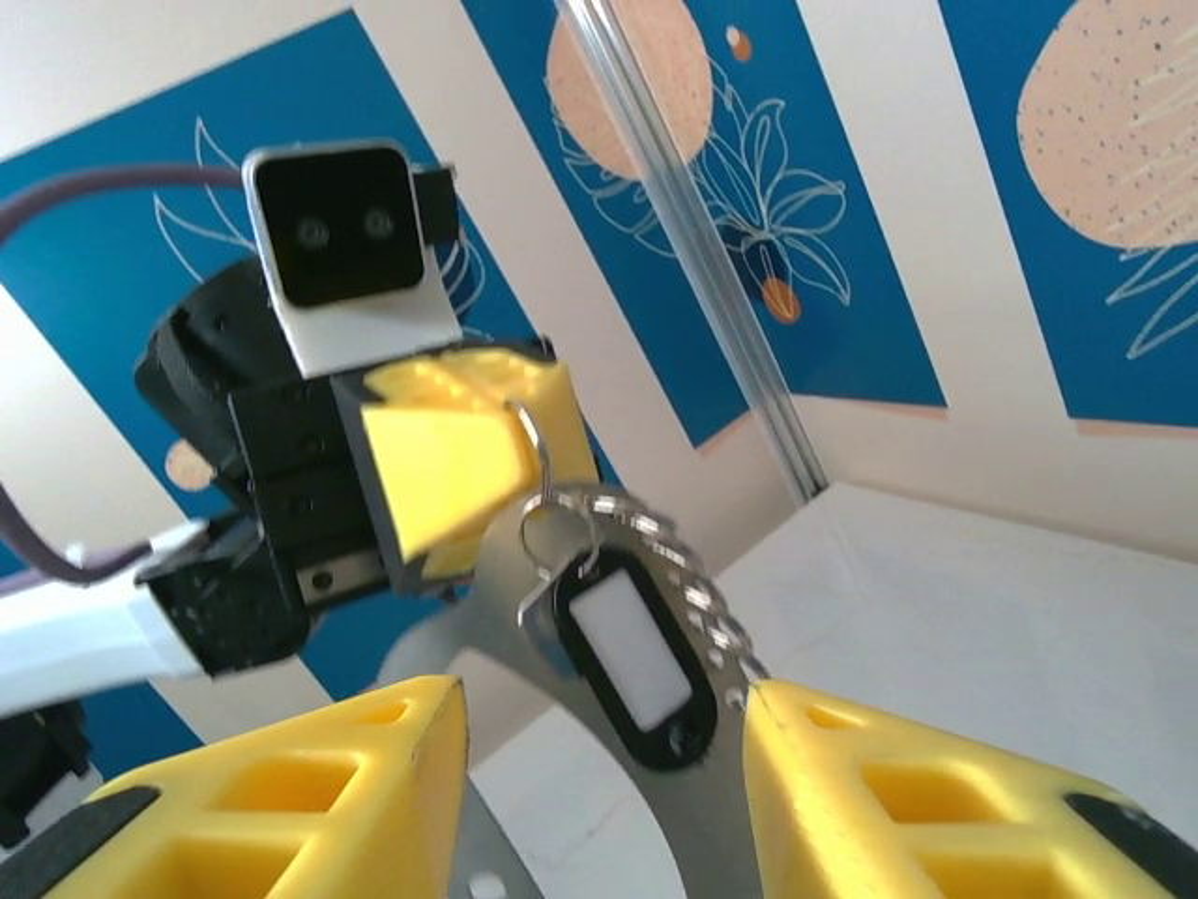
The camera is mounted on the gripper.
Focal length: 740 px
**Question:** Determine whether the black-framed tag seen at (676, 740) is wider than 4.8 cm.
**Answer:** No

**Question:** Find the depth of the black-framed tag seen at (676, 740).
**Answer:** Approximately 14.3 cm

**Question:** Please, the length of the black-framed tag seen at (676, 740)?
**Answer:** Approximately 4.7 cm

